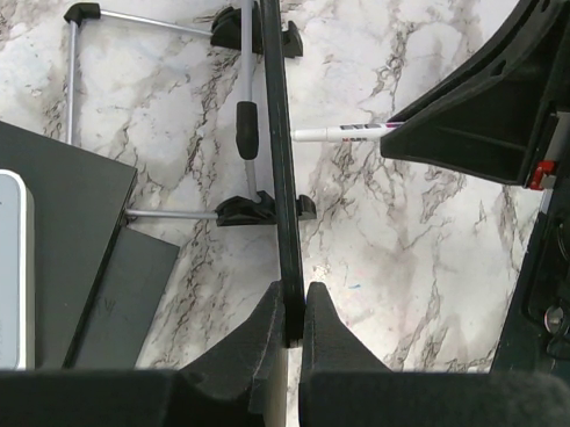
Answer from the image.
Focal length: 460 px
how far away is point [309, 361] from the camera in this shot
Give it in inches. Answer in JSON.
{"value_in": 3.3}

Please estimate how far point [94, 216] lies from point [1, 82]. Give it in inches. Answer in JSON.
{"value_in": 5.0}

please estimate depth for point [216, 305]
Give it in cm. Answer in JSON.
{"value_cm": 32.1}

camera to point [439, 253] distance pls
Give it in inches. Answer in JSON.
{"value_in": 15.3}

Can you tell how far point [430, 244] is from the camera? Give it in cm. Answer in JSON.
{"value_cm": 38.8}

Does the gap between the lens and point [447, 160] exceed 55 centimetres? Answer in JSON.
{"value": false}

